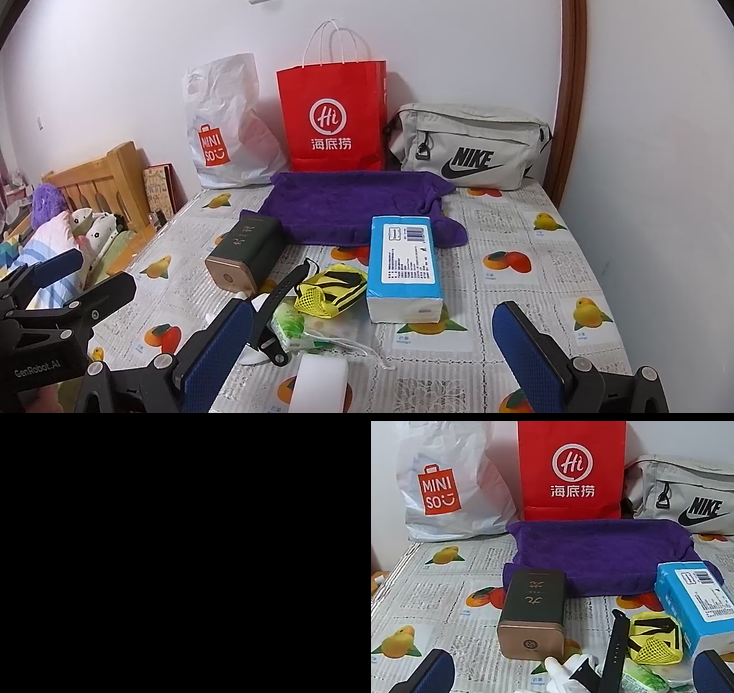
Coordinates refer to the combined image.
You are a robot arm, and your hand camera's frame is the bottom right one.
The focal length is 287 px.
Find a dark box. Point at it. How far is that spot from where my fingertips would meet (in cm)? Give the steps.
Where the fingertips would meet: pixel (574, 644), depth ≈ 13.1 cm
Dark box: pixel (532, 612), depth ≈ 34.5 cm
Ahead = object depth - fingertip depth = 34.5 - 13.1 = 21.4 cm
Right of the fingertips ≈ -5.1 cm
Down from the fingertips ≈ 1.7 cm
Distance = √(ahead² + right² + down²) = √(21.4² + (-5.1)² + 1.7²) = 22.1 cm
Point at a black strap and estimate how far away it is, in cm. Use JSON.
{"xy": [614, 665], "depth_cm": 29.9}
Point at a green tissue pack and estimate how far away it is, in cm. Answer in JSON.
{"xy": [642, 682], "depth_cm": 28.1}
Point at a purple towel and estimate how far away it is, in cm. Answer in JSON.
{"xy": [603, 554], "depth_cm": 56.9}
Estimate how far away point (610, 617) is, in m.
0.430
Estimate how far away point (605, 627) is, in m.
0.414
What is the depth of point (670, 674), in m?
0.301
